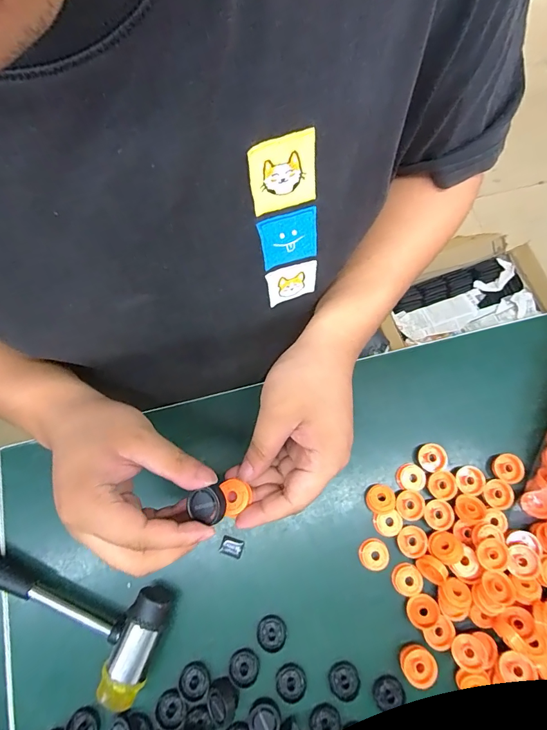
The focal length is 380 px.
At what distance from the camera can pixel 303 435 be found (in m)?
0.252

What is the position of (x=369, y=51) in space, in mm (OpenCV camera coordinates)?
(43, -141, 171)

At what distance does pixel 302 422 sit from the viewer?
24.8 cm

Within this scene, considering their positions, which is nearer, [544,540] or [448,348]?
[544,540]

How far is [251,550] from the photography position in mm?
345

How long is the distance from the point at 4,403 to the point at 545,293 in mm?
1177

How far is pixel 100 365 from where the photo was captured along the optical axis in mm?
307

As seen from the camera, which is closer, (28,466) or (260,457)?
(260,457)

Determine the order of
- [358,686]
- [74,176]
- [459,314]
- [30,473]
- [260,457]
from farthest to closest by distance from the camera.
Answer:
[459,314] > [30,473] > [358,686] > [260,457] > [74,176]

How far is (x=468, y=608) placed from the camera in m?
0.318

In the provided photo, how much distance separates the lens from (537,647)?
0.299 meters

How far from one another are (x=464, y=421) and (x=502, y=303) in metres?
0.803

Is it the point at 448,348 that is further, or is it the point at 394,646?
the point at 448,348

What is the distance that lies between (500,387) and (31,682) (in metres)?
0.505

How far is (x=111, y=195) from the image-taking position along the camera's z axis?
18.6 centimetres

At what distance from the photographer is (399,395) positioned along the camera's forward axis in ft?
1.252

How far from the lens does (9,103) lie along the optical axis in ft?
0.472

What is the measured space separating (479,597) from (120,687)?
11.54 inches

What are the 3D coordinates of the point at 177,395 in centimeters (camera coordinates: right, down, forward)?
(-9.3, 3.0, 37.1)

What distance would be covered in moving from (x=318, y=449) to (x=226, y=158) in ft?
0.564

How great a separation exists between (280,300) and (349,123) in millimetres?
123

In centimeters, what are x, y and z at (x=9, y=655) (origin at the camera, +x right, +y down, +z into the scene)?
(-22.6, 24.9, 32.7)

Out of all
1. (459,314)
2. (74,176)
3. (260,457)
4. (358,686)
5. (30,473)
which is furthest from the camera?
(459,314)
